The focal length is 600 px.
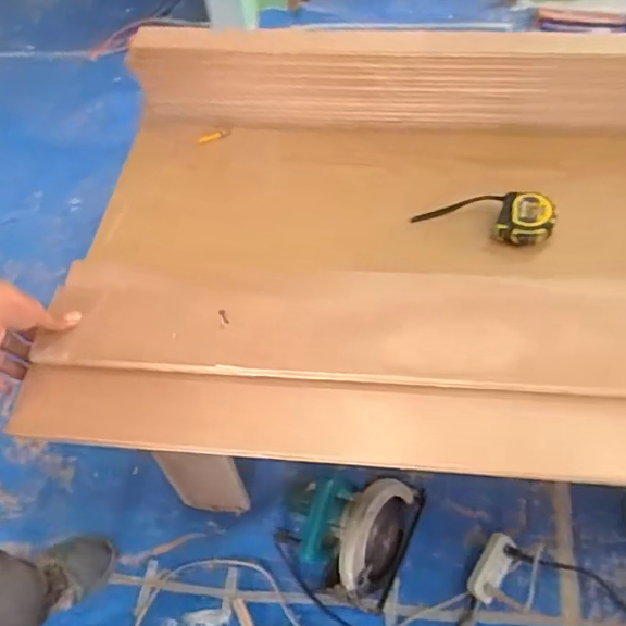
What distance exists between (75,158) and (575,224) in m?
1.644

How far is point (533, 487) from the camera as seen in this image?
116.0cm

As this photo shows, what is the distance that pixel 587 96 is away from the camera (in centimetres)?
85.4

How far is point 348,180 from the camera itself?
0.875 metres

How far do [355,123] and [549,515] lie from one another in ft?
2.633

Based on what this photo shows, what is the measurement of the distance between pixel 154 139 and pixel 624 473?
2.476ft

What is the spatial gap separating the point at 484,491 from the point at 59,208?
4.723ft

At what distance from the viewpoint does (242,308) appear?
70.3cm

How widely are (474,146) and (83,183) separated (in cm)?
138.9

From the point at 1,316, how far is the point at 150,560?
774 millimetres

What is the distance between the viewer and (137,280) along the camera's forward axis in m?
0.748

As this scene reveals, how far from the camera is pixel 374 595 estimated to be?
1089 mm

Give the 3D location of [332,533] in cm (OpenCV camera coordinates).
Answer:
(3.4, 39.3, 108.1)

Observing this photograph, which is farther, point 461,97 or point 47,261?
point 47,261

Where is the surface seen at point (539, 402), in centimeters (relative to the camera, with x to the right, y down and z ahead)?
(23.4, 9.3, 62.5)

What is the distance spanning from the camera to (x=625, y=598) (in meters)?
1.084

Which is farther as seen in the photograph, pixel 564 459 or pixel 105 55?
pixel 105 55

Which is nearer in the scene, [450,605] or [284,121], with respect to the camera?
[284,121]

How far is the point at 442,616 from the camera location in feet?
3.561

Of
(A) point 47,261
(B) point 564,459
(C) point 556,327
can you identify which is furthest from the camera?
(A) point 47,261

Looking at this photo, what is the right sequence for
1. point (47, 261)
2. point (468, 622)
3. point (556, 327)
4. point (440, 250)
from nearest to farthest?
point (556, 327) < point (440, 250) < point (468, 622) < point (47, 261)

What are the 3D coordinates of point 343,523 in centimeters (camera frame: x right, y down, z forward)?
(5.4, 36.7, 105.5)

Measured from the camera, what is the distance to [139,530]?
1.211 metres
